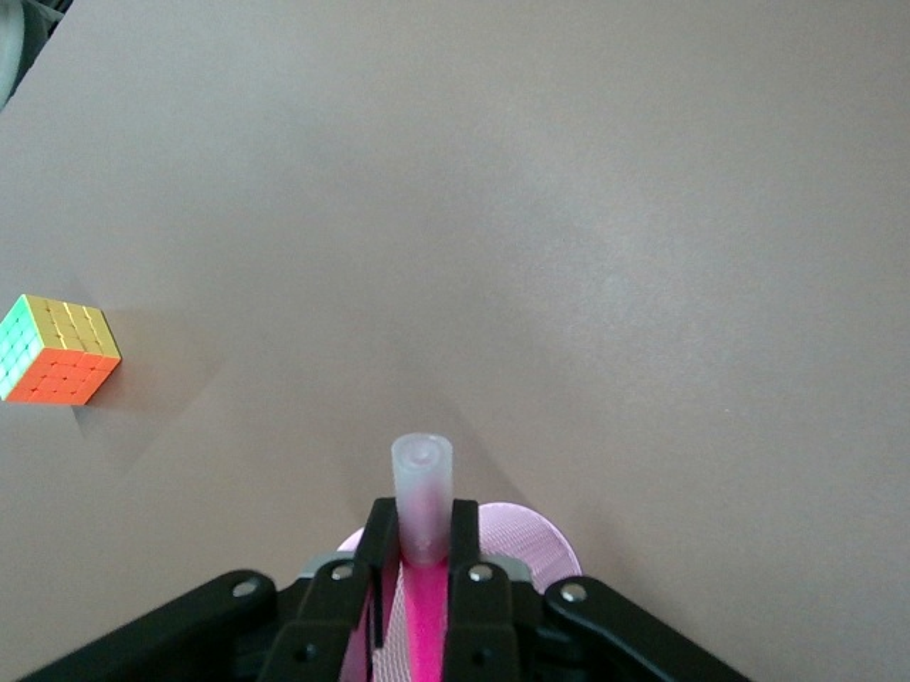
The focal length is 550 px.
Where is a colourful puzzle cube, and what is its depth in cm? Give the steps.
Position in the image: (60, 351)
Edge pixels: (58, 402), (61, 301)
Span in the image = √((61 - 58)² + (402 - 301)²) = 101 px
True span ≈ 8.0 cm
Distance = focal length · true span / span in the image = 550 · 8.0 / 101 = 43.6 cm
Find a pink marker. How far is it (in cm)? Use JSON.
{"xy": [424, 490], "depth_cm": 13.6}
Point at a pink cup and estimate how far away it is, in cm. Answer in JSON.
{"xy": [529, 543], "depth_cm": 24.3}
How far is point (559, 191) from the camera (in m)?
0.298
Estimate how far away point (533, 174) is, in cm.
30.6
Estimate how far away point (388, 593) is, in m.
0.137
